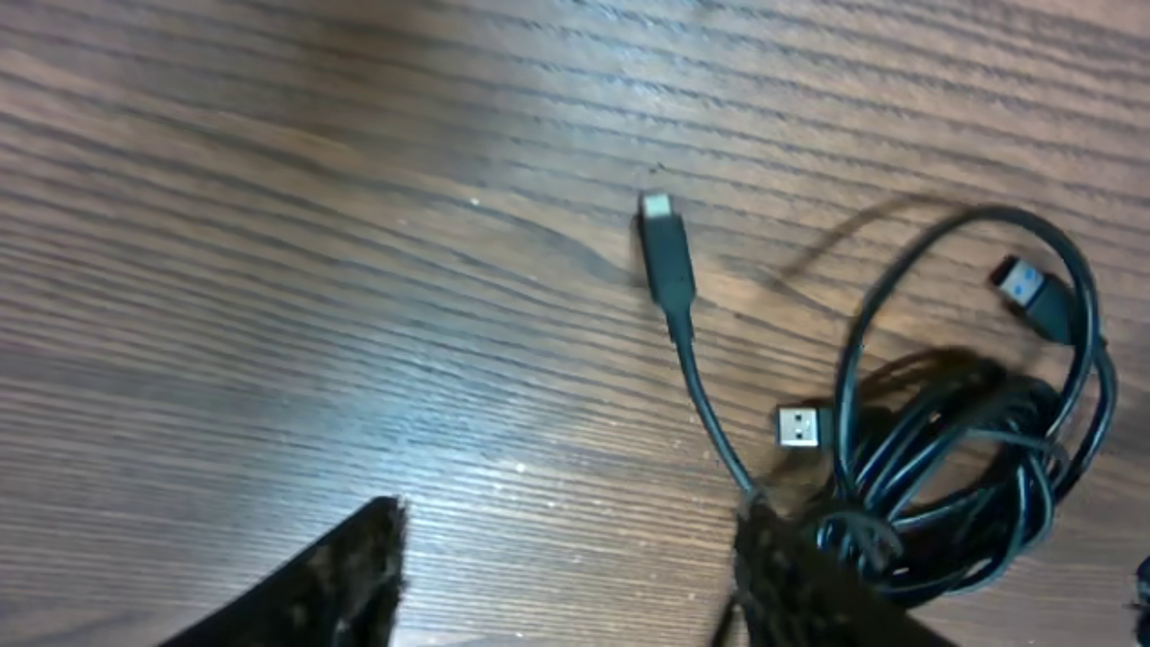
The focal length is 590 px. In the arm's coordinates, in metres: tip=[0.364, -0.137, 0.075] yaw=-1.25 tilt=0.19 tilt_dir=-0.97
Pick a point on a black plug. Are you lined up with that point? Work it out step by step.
Black plug: at (660, 223)
Spot straight below the gripper: (521, 329)
Offset right in the image ≈ 0.039 m
Offset up in the image ≈ 0.031 m
Image right, in the arm's axes = (cos(yaw), sin(yaw)) = (cos(-1.25), sin(-1.25)) = (0.315, -0.949)
Image up, in the arm's axes = (-sin(yaw), cos(yaw)) = (0.949, 0.315)
Move = offset right · image right + offset up · image up = 0.039 · (0.315, -0.949) + 0.031 · (0.949, 0.315) = (0.042, -0.027) m
New position = tip + move = (0.364, -0.137) + (0.042, -0.027) = (0.406, -0.164) m
Length of the move = √(0.042² + (-0.027)²) = 0.050 m
Lined up (within 0.02 m)? 0.050 ≥ 0.02, so no
